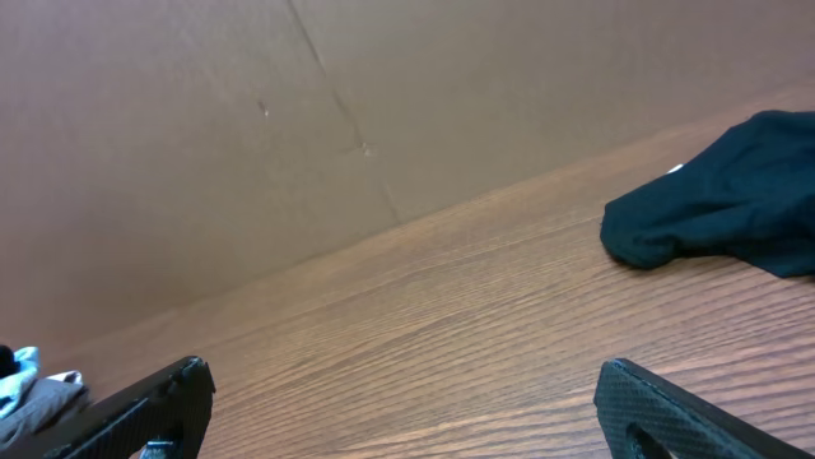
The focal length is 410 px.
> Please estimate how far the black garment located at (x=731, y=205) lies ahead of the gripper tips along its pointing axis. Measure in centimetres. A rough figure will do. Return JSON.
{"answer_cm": 25}
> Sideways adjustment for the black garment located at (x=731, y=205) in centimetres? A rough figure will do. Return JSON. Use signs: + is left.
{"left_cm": -27}
